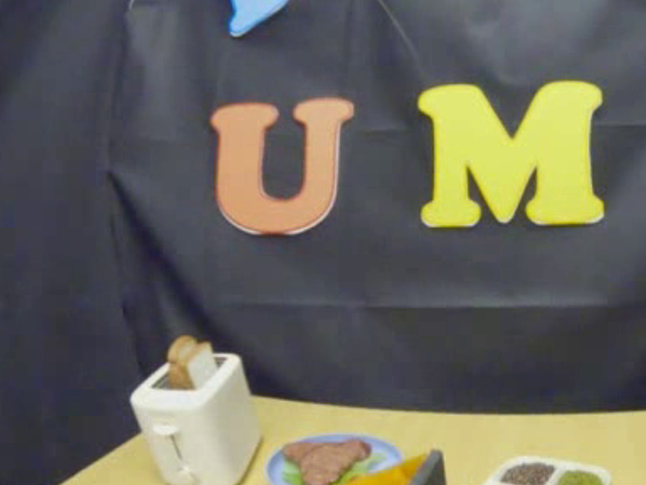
Q: From the camera's point of view, which is nearer: the point at [275, 213] or the white toaster at [194, 420]?
A: white toaster at [194, 420]
Q: Along the viewing direction, how far away is the point at [312, 120], in inches?
A: 43.5
Q: need distance the white toaster at [194, 420] to the point at [626, 204]
Measure in inches.
A: 33.5
Q: From the camera, how far is the point at [179, 453], in inches?
A: 25.5
Q: Estimate how far from the lens the point at [554, 150] is. Measure in inches.
A: 37.1
Q: Estimate how far from the lens the point at [626, 277] is. Measure in inches.
A: 35.0
Q: Compute the norm of the vector from the point at [179, 453] to the point at [468, 76]. Measure in inches.
A: 35.4
